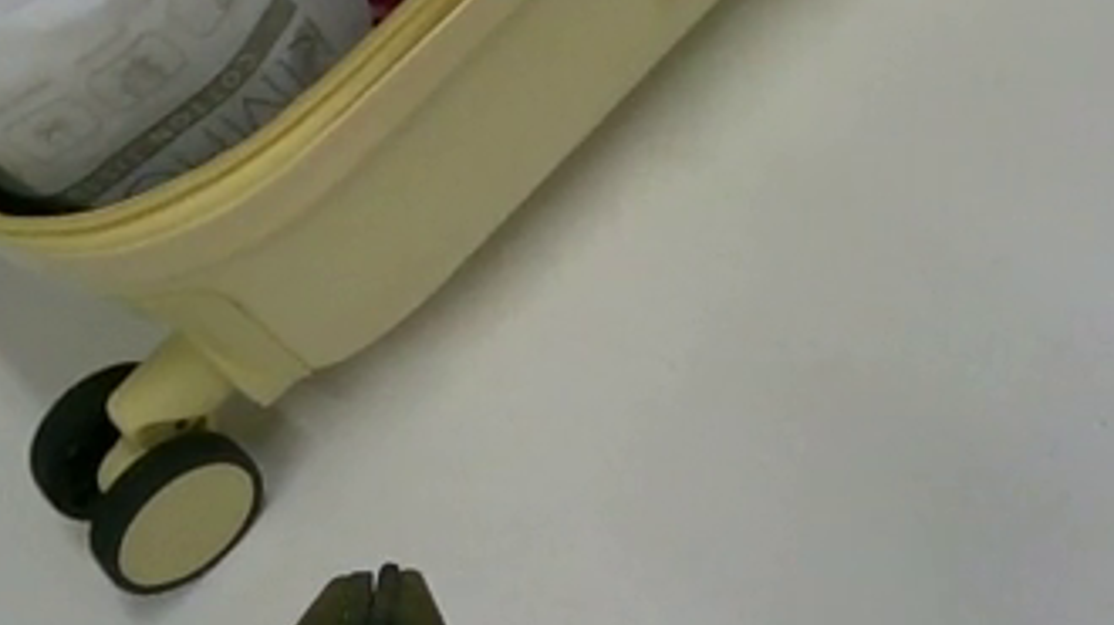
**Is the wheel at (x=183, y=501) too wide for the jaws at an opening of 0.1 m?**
no

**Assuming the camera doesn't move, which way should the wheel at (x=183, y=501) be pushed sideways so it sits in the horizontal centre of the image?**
right

